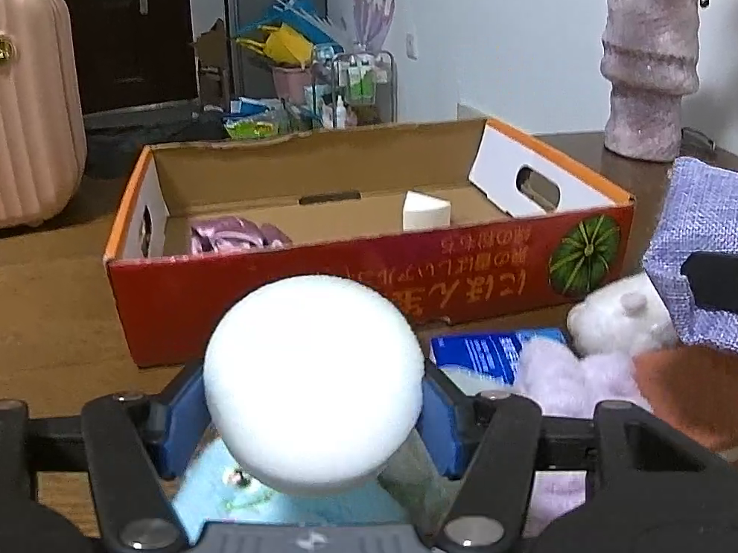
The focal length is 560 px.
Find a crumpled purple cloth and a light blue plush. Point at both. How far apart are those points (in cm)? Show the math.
Crumpled purple cloth: at (235, 234), depth ≈ 31.3 cm
Light blue plush: at (243, 497), depth ≈ 18.0 cm
Offset across the image ≈ 9.5 cm
Depth offset = 31.3 − 18.0 = 13.3 cm
Total distance = √(offset across the image² + depth offset²) = √(9.5² + 13.3²) = 16.3 cm
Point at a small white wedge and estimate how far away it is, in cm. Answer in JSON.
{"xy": [425, 210], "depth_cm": 44.7}
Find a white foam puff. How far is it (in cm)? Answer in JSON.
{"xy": [313, 381], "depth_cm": 12.6}
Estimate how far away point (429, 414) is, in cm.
12.5
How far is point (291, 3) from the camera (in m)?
2.534
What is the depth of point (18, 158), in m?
0.458
